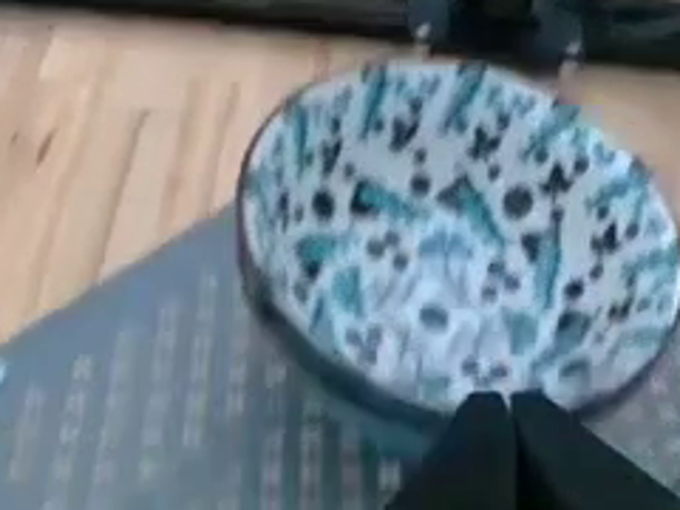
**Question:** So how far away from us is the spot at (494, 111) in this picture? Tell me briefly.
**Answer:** Roughly 27.7 centimeters.

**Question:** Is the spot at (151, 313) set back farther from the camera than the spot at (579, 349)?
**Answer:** Yes

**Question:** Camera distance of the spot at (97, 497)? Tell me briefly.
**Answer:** Somewhere near 25.2 centimeters.

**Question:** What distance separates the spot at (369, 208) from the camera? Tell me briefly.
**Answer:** 28.2 centimeters, roughly.

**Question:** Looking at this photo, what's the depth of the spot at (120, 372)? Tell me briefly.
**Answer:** Roughly 27.9 centimeters.

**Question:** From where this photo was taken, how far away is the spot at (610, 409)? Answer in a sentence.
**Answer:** It's about 21.3 centimeters away.

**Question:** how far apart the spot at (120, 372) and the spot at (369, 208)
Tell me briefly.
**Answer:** About 8.9 centimeters.

